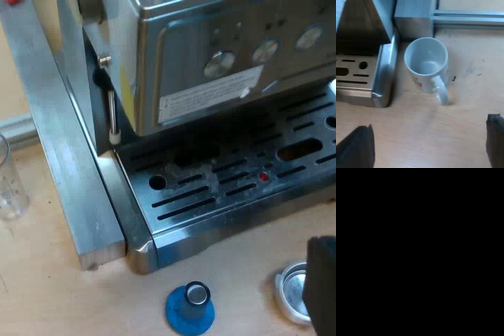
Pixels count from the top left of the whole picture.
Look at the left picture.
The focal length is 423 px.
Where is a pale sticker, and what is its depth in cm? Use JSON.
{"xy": [211, 94], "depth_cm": 27.1}
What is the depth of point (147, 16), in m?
0.203
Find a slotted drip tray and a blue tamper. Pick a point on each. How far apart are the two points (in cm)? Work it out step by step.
Slotted drip tray: at (225, 189), depth ≈ 45.7 cm
Blue tamper: at (190, 307), depth ≈ 39.0 cm
Difference in the image plane ≈ 11.7 cm
Depth difference = 45.7 - 39.0 = 6.7 cm
Distance = √(difference in the image plane² + depth difference²) = √(11.7² + 6.7²) = 13.5 cm
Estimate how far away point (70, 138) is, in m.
0.498
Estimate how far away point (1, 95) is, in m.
0.598
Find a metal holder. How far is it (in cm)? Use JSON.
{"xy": [291, 287], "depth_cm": 44.1}
